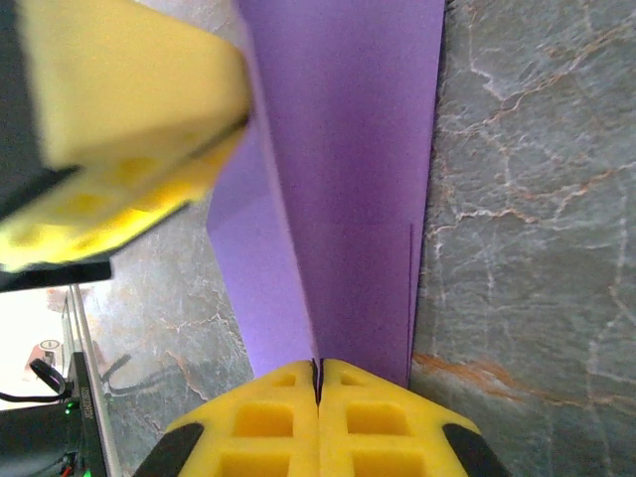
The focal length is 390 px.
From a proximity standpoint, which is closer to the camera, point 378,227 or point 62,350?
point 378,227

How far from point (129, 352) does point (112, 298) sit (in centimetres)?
8.4

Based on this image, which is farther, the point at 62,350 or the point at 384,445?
the point at 62,350

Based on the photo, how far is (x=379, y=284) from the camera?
9.7cm

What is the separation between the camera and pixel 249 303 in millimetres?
146

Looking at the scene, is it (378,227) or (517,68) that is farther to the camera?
(378,227)

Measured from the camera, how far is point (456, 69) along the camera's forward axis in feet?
0.289

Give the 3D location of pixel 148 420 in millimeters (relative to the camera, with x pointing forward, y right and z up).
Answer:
(224, -101, -108)

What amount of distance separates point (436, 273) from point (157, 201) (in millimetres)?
69

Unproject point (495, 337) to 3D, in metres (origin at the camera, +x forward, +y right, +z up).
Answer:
(0.073, 0.033, -0.019)

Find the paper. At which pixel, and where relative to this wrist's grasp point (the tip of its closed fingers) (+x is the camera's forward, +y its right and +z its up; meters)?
(347, 149), offset (0.016, 0.007, 0.059)

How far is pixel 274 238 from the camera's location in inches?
5.32

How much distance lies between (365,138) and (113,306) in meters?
0.312

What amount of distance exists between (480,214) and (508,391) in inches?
1.34

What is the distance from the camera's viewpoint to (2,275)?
87 mm

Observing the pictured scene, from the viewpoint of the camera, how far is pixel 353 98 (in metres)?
0.108

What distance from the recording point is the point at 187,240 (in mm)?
211

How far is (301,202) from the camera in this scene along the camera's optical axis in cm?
12.4
